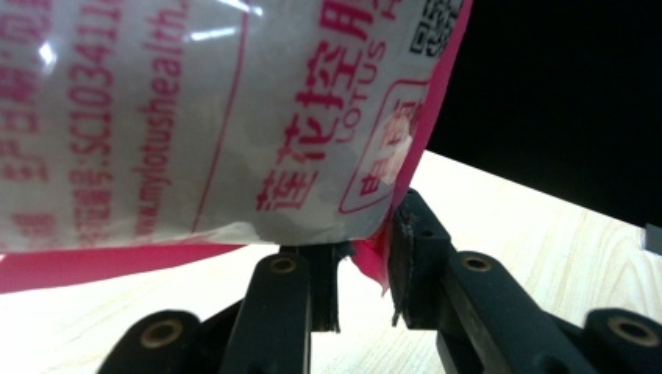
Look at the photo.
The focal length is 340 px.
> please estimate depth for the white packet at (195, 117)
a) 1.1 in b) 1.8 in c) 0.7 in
b
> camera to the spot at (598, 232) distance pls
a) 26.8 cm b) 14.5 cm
a
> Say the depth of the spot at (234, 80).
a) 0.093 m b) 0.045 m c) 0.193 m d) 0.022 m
b
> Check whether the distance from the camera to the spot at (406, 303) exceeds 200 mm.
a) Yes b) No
b
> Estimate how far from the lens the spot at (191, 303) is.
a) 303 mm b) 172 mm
b
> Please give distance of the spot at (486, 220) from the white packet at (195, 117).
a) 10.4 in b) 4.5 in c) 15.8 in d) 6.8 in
a
